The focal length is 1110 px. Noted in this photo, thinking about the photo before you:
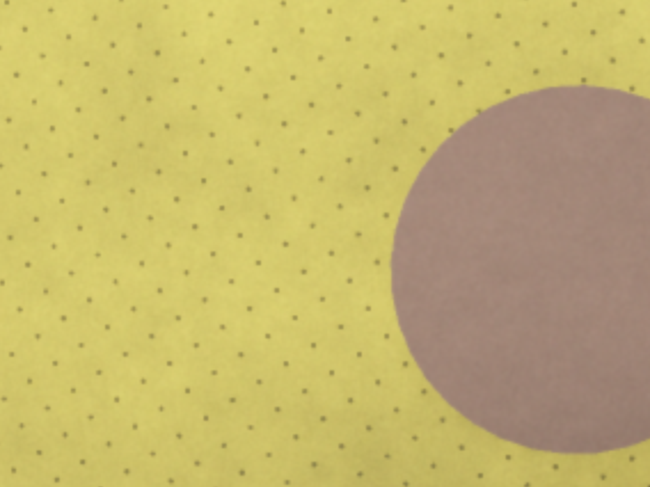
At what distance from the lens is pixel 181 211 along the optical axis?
31.9cm

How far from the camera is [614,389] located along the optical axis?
0.295 metres

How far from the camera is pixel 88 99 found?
12.76 inches

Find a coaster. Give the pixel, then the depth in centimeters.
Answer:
(577, 268), 29.8 centimeters

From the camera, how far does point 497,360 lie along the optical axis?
0.985 ft
